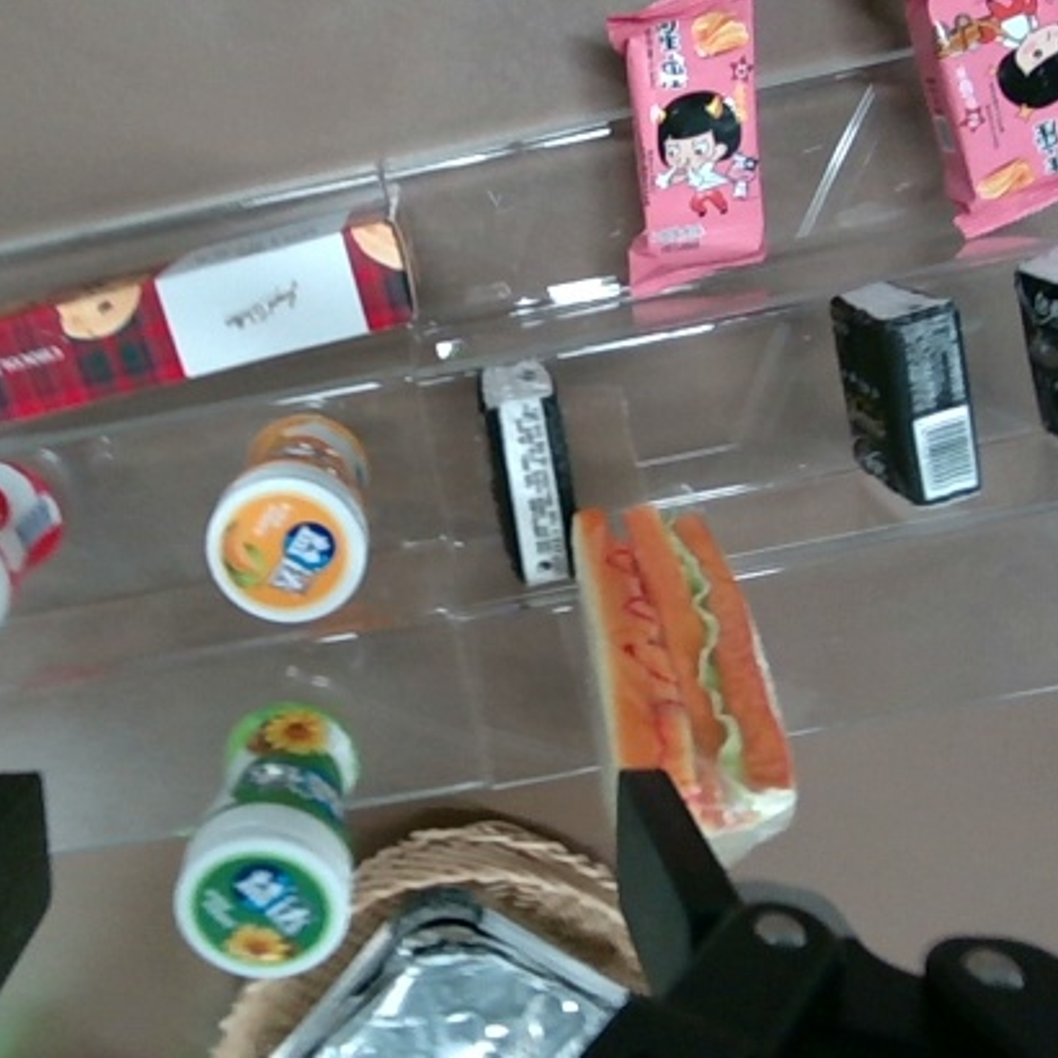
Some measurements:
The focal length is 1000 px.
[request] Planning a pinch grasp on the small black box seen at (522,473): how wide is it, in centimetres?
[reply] 2.8 centimetres.
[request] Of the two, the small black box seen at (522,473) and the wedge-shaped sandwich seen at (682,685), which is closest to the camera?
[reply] The wedge-shaped sandwich.
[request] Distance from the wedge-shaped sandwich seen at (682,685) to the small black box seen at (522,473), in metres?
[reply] 0.097 metres.
